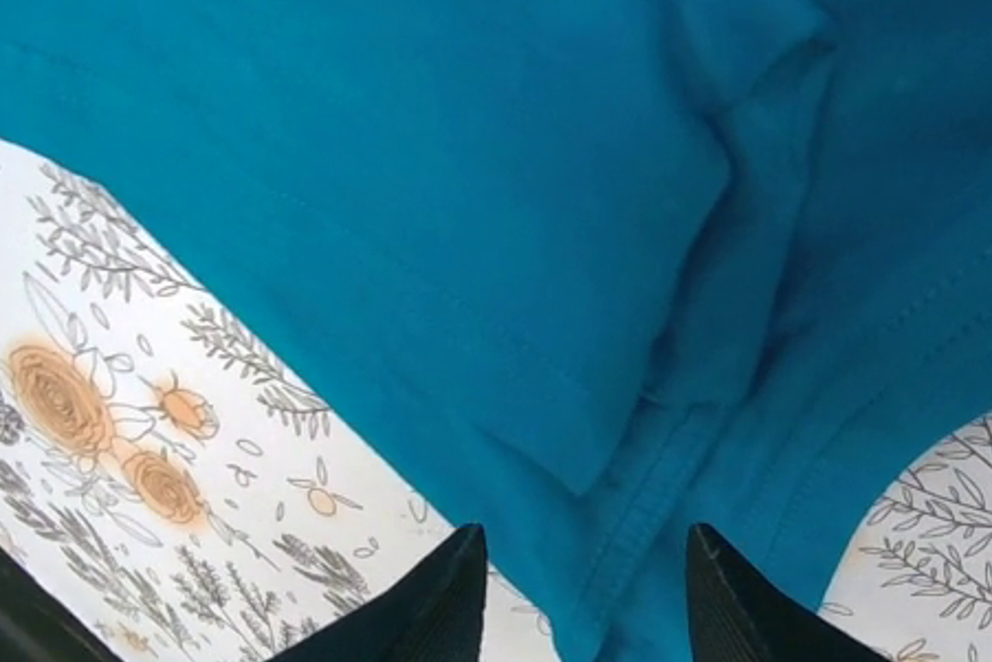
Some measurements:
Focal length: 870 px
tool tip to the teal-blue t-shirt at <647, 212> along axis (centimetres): 4.8
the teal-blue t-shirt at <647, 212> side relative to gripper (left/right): right
